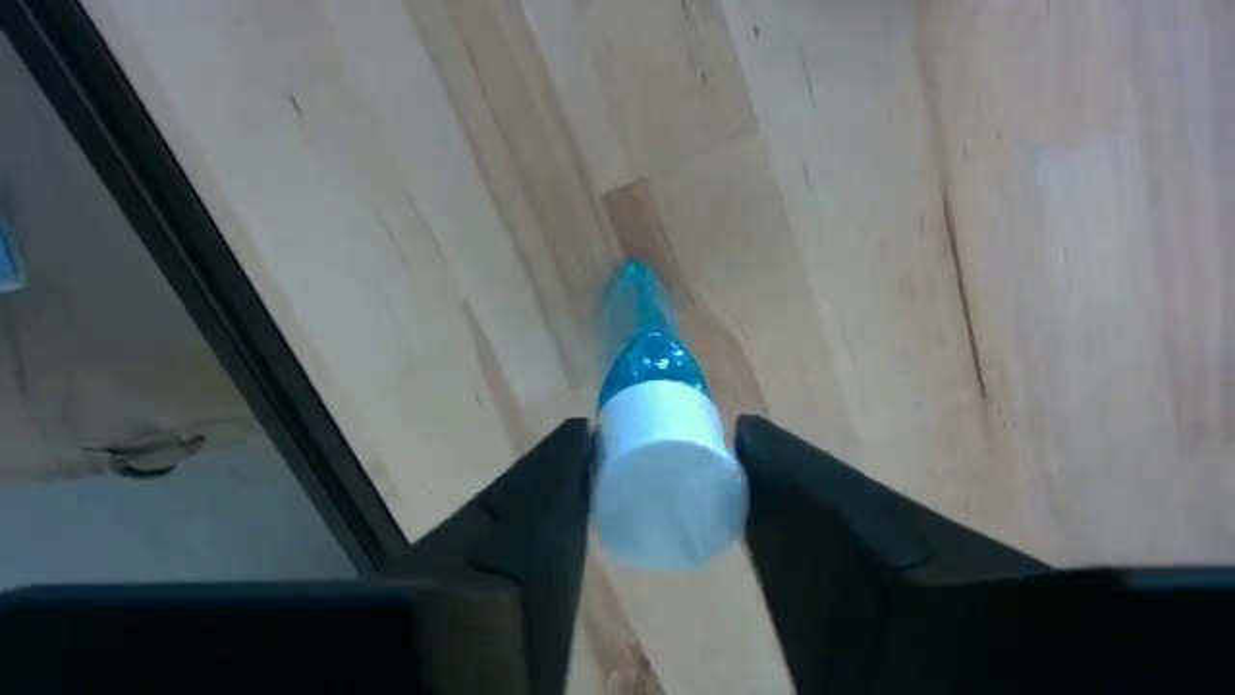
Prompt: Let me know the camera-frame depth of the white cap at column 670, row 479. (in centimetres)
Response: Maybe 8.7 centimetres.

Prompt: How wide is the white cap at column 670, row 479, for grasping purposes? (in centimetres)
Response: It measures about 2.0 centimetres.

